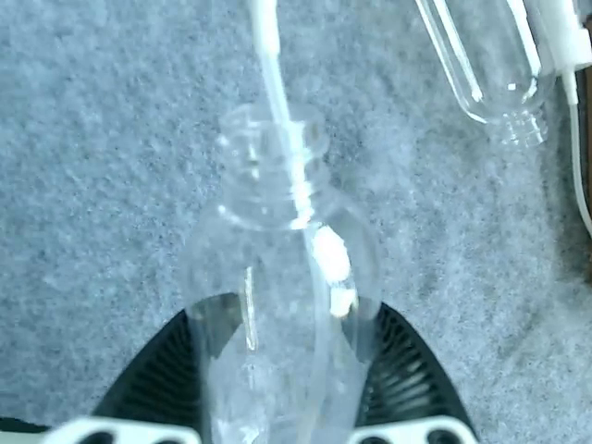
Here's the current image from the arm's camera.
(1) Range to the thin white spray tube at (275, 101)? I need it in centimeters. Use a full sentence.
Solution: Relative to the camera, the thin white spray tube at (275, 101) sits at a depth of 17.6 cm.
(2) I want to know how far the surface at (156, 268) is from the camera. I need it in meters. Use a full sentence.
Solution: From the viewpoint of this photo, the surface at (156, 268) is 0.168 m away.
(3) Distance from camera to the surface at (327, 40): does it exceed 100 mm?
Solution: yes
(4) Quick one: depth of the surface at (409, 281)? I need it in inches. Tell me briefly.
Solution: The surface at (409, 281) sits 8.0 in from the camera.
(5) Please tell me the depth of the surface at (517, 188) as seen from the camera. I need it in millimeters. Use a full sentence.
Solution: The distance from the camera to the surface at (517, 188) is 220 mm.
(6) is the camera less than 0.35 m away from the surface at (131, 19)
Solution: yes
